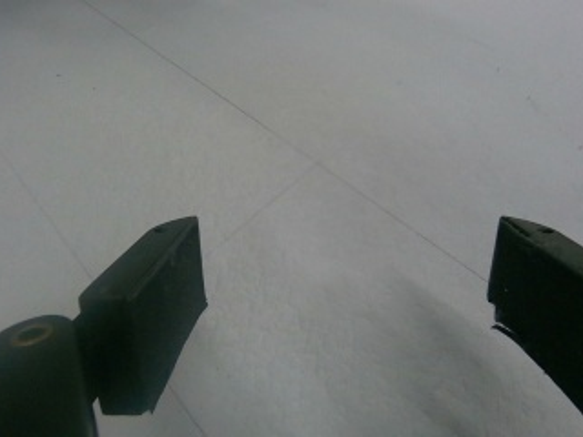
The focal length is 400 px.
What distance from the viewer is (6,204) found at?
186mm

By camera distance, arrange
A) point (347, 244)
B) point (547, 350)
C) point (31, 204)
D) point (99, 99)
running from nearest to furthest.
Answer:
point (547, 350) < point (347, 244) < point (31, 204) < point (99, 99)

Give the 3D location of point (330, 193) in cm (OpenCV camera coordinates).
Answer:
(1.6, -1.0, 16.4)

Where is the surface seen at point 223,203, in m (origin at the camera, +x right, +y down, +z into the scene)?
(-0.029, -0.007, 0.170)

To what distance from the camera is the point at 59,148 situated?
20.3 cm

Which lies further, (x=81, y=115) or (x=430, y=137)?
(x=81, y=115)

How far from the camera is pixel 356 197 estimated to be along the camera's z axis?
161 mm

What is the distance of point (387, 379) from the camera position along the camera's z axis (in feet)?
0.391

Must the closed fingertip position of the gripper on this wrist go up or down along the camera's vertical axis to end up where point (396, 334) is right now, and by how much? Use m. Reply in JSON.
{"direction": "down", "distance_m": 0.029}

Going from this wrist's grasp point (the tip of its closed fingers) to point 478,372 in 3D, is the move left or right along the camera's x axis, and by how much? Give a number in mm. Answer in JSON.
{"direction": "right", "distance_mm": 42}

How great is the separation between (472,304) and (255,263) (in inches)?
3.05

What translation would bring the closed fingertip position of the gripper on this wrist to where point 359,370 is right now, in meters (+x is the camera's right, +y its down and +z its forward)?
(0.007, 0.039, 0.010)

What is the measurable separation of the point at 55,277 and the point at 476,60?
21.7 cm

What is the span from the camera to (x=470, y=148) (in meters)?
0.165

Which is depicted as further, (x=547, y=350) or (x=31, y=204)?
(x=31, y=204)

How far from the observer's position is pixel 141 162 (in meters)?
0.190

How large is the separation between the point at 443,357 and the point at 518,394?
2.3cm

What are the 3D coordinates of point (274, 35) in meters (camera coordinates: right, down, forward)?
(-0.010, -0.108, 0.233)

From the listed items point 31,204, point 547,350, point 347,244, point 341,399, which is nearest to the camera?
point 547,350

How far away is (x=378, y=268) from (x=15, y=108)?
217 mm

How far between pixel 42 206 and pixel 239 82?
112 mm

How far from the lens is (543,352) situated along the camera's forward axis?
0.077m

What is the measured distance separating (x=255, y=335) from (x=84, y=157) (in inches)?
5.08

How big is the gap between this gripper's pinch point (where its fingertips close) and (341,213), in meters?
0.047

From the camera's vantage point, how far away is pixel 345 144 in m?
0.178

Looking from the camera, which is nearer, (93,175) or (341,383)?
(341,383)

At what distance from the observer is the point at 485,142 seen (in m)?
0.165
